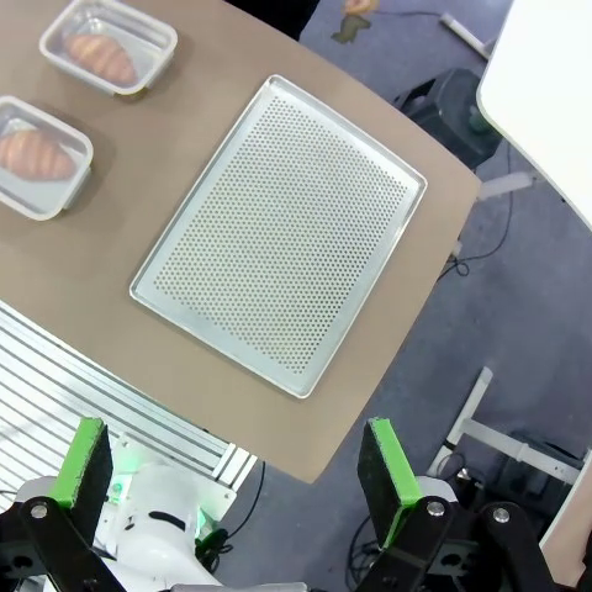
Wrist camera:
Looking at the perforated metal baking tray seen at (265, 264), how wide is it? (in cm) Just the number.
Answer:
30.5
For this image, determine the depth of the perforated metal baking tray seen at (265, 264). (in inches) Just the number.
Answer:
25.5
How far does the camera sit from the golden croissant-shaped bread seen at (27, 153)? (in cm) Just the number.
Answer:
56.1
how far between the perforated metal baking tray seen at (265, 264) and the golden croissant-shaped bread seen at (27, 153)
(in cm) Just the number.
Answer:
38.1
